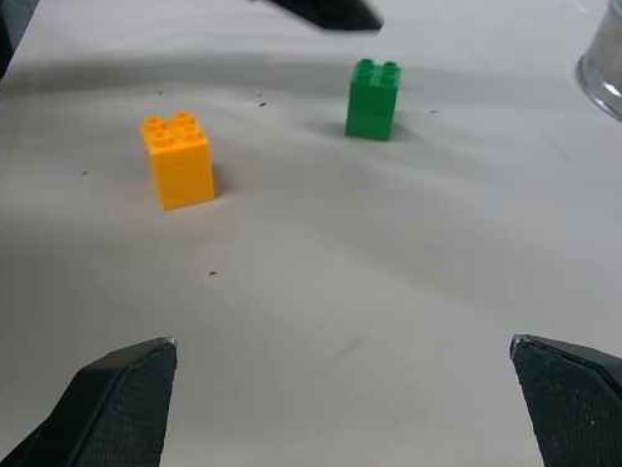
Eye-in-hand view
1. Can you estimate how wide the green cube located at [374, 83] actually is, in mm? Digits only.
27
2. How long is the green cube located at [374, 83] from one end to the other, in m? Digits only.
0.045
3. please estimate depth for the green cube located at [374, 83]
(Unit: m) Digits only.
0.288
